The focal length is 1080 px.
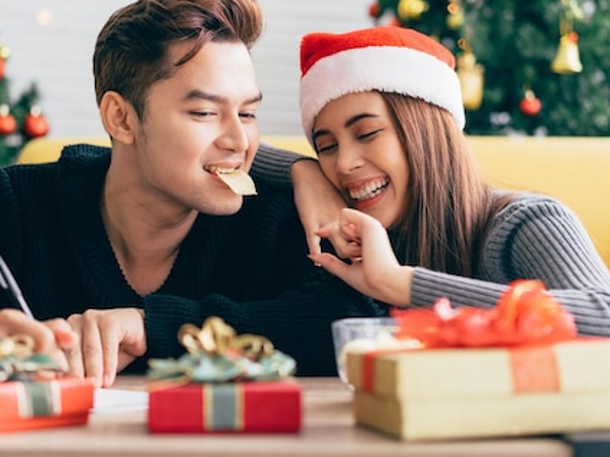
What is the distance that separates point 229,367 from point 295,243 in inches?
33.8

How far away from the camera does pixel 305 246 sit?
174 centimetres

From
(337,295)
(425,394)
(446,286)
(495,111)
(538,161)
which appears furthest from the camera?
(495,111)

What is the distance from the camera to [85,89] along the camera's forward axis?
4.51 meters

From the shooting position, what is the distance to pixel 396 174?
5.75 feet

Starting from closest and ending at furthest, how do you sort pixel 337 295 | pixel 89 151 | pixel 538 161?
pixel 337 295 → pixel 89 151 → pixel 538 161

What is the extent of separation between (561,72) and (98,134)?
6.38 feet

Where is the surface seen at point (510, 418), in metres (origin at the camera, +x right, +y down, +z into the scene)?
(0.16, 0.15, 0.85)

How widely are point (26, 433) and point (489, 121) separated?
298cm

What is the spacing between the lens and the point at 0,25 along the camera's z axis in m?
4.49

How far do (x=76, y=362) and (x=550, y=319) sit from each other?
547mm

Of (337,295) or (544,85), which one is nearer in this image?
(337,295)

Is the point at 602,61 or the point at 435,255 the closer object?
the point at 435,255

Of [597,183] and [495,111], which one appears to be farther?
[495,111]

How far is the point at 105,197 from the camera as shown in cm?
184

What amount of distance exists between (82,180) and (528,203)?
0.75 m

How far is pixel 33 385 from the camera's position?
2.94 feet

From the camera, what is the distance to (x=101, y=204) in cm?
183

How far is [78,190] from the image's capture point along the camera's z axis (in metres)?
1.79

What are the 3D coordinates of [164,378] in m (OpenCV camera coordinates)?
(-0.12, 0.13, 0.92)

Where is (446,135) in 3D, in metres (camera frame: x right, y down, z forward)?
(0.24, -0.16, 1.82)

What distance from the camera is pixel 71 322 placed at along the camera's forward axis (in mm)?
1268

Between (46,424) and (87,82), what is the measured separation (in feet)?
12.4
